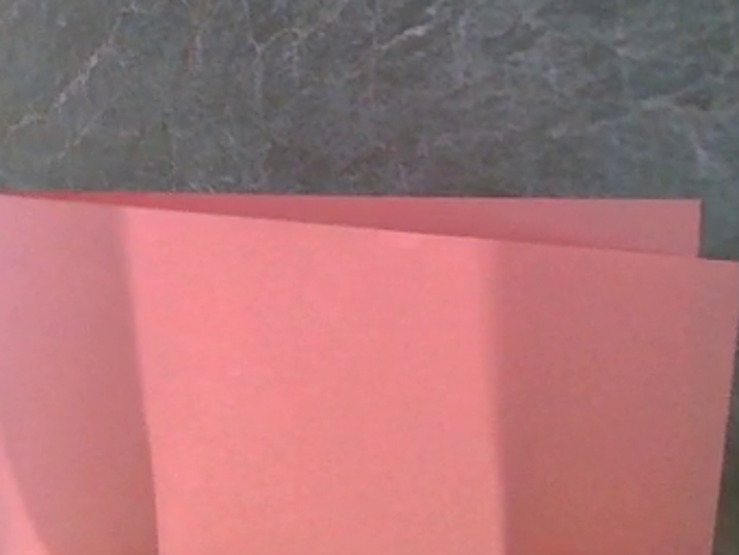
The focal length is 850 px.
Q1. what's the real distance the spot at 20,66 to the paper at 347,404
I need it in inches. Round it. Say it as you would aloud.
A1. six inches

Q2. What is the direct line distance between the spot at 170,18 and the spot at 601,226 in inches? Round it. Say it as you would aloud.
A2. four inches

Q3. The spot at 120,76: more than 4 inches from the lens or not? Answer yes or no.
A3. yes

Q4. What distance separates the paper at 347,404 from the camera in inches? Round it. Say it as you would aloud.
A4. four inches

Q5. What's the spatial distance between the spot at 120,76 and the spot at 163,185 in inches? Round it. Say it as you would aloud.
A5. one inch

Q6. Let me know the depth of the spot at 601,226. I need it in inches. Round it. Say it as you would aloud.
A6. four inches

